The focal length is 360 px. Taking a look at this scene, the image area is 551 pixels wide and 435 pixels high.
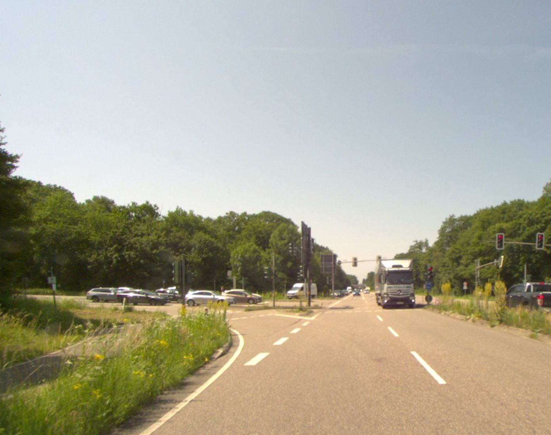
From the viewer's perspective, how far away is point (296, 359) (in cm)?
849

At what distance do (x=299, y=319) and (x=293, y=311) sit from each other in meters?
3.88

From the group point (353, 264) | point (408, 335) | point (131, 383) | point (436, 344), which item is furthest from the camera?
point (353, 264)

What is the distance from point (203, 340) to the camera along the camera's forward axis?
9938 millimetres

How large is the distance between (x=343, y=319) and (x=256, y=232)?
212 feet

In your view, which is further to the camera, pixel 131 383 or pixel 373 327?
pixel 373 327

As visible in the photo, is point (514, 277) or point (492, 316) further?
point (514, 277)

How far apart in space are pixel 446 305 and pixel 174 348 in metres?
16.1

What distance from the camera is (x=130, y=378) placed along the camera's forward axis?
6.03 metres

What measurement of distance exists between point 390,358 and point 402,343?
92.1 inches

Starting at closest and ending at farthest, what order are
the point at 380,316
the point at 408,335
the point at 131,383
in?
the point at 131,383 < the point at 408,335 < the point at 380,316

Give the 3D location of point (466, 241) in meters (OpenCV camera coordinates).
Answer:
(40.06, 4.33, 70.16)

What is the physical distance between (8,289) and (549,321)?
25.0 meters

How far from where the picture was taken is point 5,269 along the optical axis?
19.1m

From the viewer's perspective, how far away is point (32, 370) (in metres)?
9.63

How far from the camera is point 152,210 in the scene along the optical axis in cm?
7739

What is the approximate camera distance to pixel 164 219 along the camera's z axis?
72155 mm

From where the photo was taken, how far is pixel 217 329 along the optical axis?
11.5 metres

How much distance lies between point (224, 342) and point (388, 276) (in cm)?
1999

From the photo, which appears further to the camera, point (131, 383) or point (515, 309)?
point (515, 309)

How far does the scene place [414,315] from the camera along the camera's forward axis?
18.3 meters

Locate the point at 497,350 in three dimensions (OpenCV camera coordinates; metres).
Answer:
(5.52, 3.19, 7.70)

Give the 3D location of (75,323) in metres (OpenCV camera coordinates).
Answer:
(-9.21, 5.20, 18.87)
